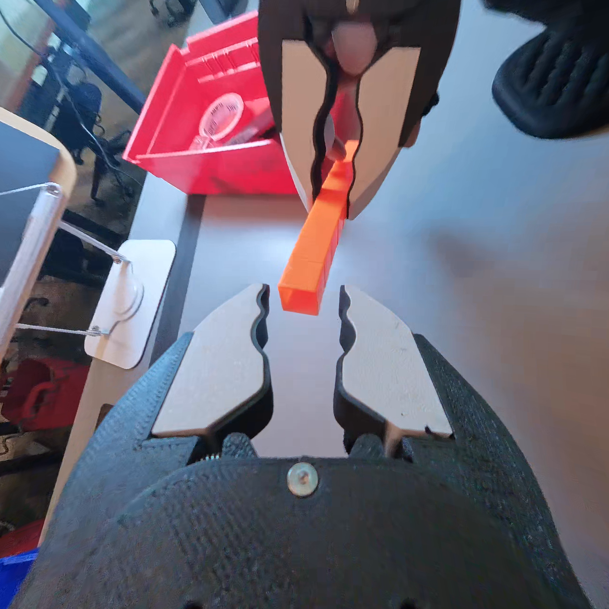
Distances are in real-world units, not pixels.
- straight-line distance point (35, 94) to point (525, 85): 2.013 m
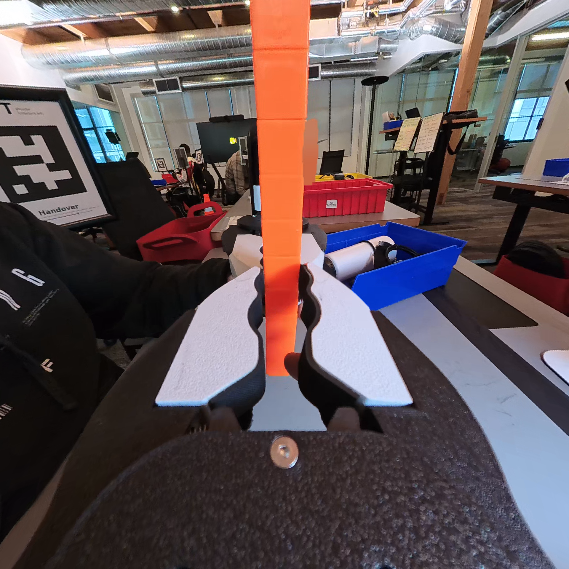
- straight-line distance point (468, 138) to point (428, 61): 1.841 m
